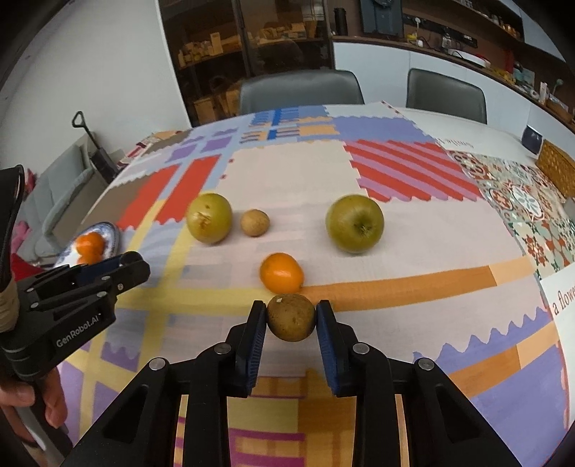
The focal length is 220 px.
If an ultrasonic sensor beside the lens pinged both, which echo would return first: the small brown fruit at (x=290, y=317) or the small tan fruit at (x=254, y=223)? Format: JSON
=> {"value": "the small brown fruit"}
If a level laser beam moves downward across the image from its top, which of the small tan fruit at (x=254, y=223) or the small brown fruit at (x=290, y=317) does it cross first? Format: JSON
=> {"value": "the small tan fruit"}
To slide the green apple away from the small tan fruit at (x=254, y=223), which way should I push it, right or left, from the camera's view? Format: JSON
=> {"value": "right"}
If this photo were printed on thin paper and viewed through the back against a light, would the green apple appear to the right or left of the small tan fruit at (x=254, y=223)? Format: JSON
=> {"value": "left"}
